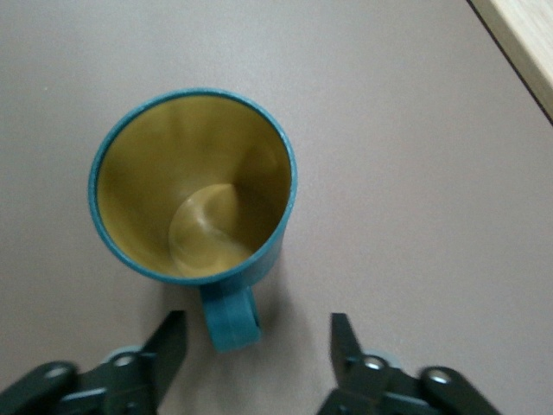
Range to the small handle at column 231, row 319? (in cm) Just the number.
12.3

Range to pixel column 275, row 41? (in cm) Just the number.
27.4

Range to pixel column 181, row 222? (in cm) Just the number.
21.5

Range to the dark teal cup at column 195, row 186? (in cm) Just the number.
21.4

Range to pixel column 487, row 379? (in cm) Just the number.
19.7

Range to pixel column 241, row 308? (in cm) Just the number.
12.4

